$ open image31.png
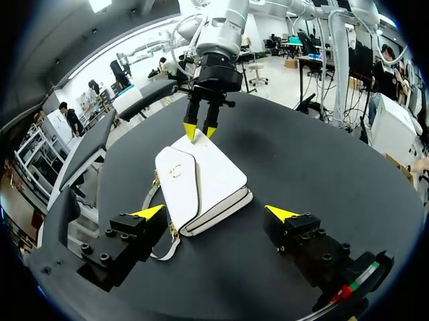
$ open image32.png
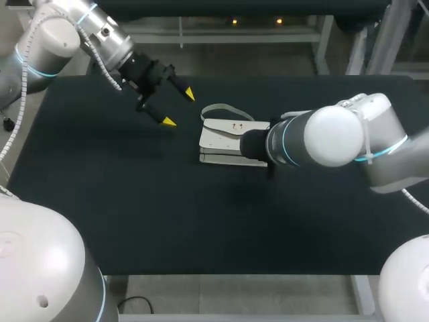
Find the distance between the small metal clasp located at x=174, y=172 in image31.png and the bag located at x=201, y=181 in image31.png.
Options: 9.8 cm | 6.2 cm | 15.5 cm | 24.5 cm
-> 6.2 cm
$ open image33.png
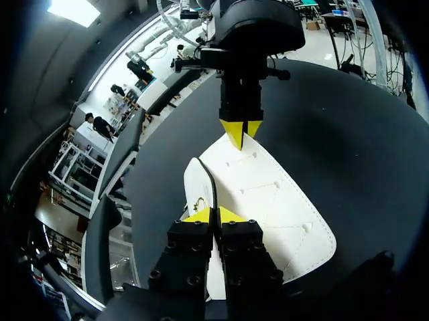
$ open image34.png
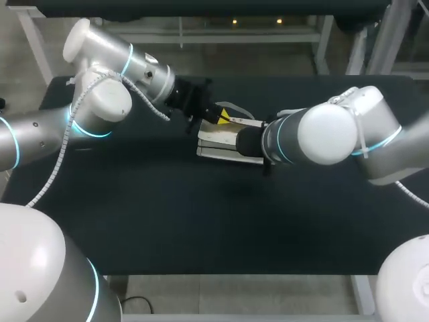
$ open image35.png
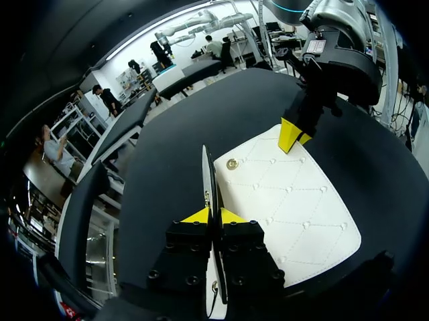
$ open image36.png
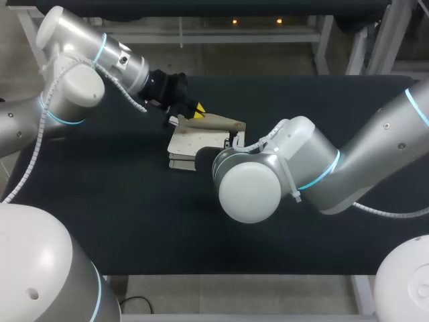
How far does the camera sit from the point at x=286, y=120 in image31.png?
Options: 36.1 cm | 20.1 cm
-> 36.1 cm
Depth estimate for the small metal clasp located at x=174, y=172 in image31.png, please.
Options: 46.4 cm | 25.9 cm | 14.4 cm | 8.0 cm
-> 25.9 cm
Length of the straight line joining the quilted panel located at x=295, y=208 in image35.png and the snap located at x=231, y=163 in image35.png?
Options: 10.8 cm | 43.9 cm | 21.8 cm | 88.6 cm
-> 10.8 cm
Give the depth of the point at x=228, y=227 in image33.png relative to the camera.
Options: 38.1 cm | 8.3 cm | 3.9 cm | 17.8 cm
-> 8.3 cm
